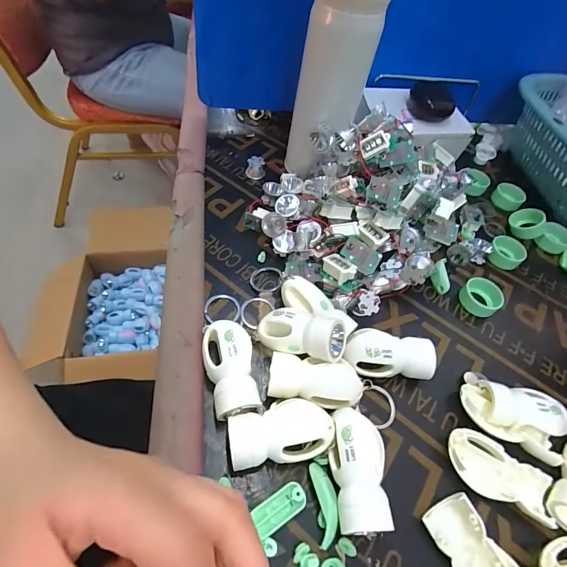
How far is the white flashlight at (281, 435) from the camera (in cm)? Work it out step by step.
Edge pixels: (228, 441), (334, 424)
Physical size ≈ 6.9 cm
Size in the image = √((334 - 228)² + (441 - 424)²) = 107 px
Focal length ≈ 360 px
Distance = focal length · physical size / size in the image = 360 · 6.9 / 107 = 23.2 cm
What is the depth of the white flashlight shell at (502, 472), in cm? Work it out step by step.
Edge pixels: (448, 453), (555, 520)
Physical size ≈ 8.3 cm
Size in the image = √((555 - 448)² + (520 - 453)²) = 126 px
Distance = focal length · physical size / size in the image = 360 · 8.3 / 126 = 23.7 cm
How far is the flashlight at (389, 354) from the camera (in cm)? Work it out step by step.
Edge pixels: (345, 348), (436, 365)
Physical size ≈ 7.2 cm
Size in the image = √((436 - 345)² + (365 - 348)²) = 93 px
Distance = focal length · physical size / size in the image = 360 · 7.2 / 93 = 27.9 cm
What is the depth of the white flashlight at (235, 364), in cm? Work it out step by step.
Edge pixels: (222, 320), (237, 413)
Physical size ≈ 6.7 cm
Size in the image = √((237 - 222)² + (413 - 320)²) = 94 px
Distance = focal length · physical size / size in the image = 360 · 6.7 / 94 = 25.7 cm
